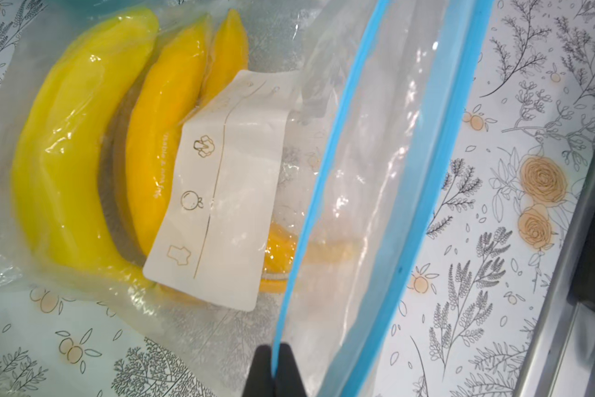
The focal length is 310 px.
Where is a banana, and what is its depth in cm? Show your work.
Location: (89, 79)
Opposite edges: (77, 269), (87, 31)
Size in the image = sqrt((87 - 77)**2 + (269 - 31)**2) = 238 px
Actual size ~ 11.4 cm
Distance from the camera = focal length * actual size / size in the image = 310 * 11.4 / 238 = 14.8 cm
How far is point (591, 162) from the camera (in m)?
0.258
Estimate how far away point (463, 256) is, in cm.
23.1
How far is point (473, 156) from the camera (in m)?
0.253
